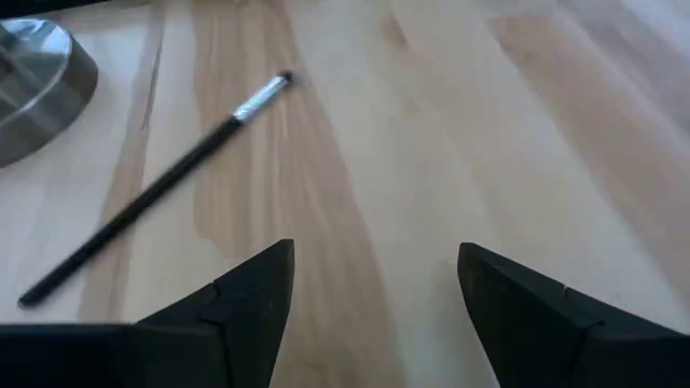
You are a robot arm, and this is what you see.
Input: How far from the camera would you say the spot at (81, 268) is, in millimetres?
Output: ~139 millimetres
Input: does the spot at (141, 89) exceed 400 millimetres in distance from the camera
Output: nope
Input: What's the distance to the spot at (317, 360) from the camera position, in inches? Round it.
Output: ~4 inches
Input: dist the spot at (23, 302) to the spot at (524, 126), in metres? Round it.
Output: ~0.21 metres
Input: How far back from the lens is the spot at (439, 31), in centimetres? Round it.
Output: ~19 centimetres
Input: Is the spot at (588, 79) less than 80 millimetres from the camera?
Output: nope
